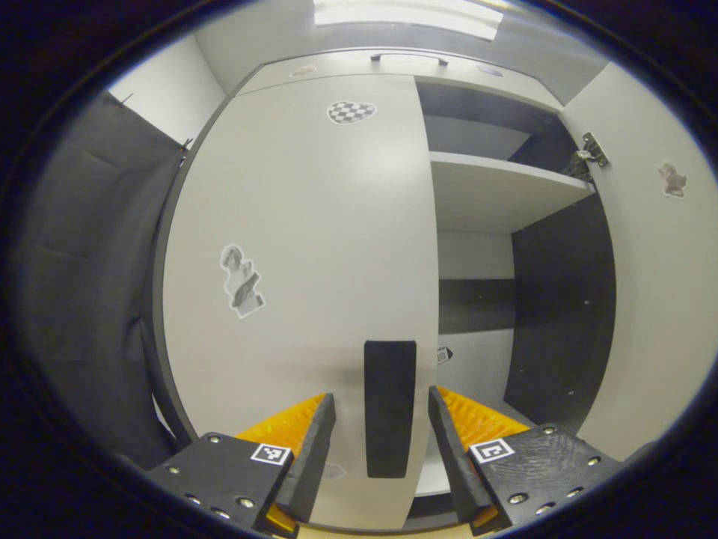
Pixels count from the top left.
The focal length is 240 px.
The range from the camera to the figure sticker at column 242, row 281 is 17 cm.
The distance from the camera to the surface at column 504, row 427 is 7 cm.
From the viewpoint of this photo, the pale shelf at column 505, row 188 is 25 cm away.
